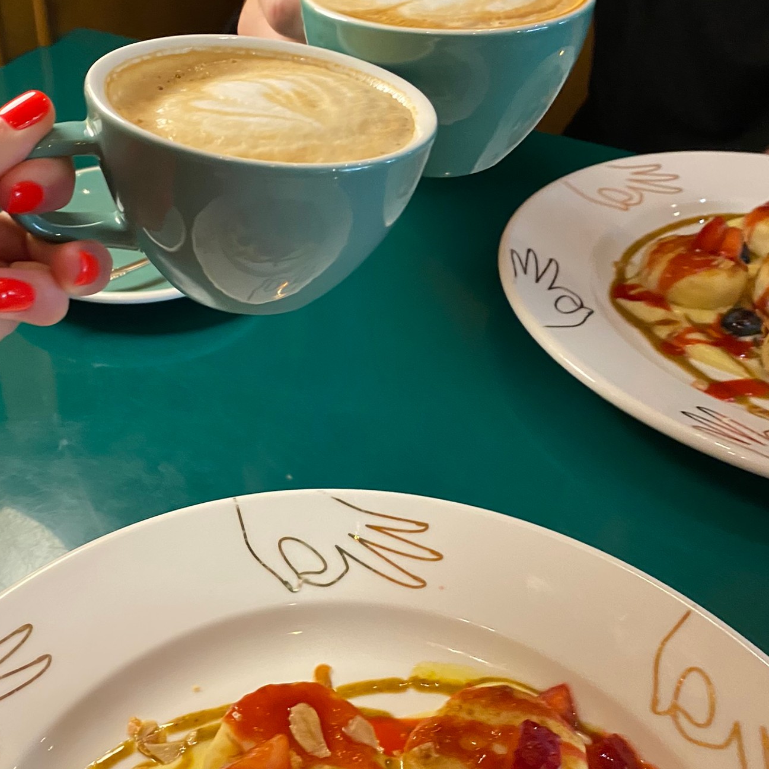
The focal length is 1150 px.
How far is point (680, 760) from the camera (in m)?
0.309
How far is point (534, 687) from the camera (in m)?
0.334
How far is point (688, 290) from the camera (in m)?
0.479
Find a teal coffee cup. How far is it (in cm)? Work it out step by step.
Location: (233, 194)
Edge pixels: (32, 152), (423, 168)
Span in pixels = √((423 - 32)² + (168 - 152)²) = 391 px
Physical span ≈ 9.8 cm
Depth = focal length × physical span / span in pixels = 1150 × 9.8 / 391 = 28.8 cm
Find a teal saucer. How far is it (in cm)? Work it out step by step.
Location: (123, 258)
Edge pixels: (79, 170), (146, 302)
Span in pixels = √((146 - 79)² + (302 - 170)²) = 148 px
Physical span ≈ 6.0 cm
Depth = focal length × physical span / span in pixels = 1150 × 6.0 / 148 = 46.6 cm
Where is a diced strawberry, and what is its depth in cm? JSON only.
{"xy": [534, 768], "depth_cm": 30.5}
